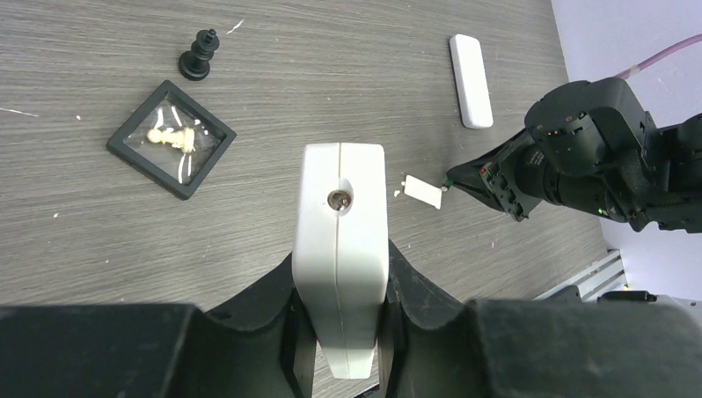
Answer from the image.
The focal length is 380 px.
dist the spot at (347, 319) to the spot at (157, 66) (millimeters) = 301
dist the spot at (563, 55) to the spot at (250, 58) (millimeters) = 671
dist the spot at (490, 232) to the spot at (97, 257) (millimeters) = 462
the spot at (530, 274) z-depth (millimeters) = 577
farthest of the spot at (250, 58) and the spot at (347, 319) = spot at (250, 58)
